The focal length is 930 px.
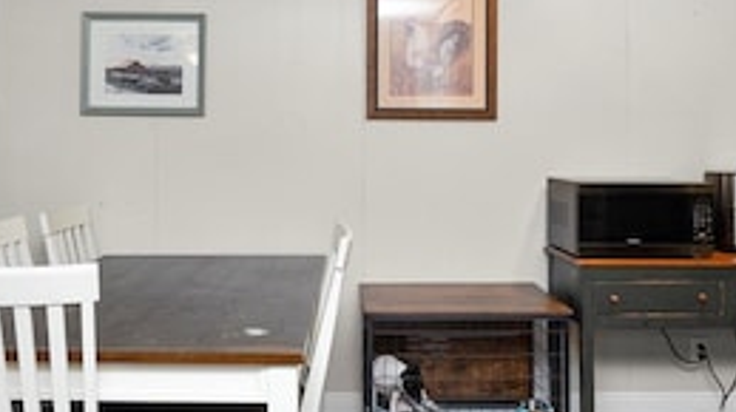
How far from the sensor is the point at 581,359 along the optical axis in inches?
138

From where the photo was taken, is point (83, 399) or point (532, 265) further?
point (532, 265)

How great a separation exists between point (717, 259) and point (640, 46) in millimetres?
983

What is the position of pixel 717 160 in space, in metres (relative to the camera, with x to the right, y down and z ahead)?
(1.47, -0.20, 3.99)

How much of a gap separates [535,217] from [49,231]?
6.43 feet

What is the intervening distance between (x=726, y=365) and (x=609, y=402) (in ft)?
1.69

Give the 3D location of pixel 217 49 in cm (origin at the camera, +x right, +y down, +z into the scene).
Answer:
(-64, -67, 388)

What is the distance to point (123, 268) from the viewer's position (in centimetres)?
346

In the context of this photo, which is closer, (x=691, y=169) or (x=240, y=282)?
(x=240, y=282)

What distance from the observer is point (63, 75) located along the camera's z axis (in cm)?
386

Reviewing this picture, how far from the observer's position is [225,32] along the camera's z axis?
3.87 meters

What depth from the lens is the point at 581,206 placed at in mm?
3538

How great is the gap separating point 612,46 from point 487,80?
0.55 meters

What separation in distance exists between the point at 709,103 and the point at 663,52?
0.95 ft

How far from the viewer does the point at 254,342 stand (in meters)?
2.20

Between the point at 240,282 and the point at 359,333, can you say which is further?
the point at 359,333

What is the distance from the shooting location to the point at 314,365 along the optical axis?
2.36m

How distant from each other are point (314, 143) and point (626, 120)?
1.33 metres

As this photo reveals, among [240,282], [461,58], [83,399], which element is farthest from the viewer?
[461,58]

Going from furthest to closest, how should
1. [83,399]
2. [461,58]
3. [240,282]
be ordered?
[461,58] > [240,282] > [83,399]

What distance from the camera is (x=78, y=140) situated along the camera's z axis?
3.88 m

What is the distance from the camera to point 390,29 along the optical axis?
3.87m

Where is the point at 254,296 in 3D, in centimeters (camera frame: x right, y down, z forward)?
(-34, 27, 281)
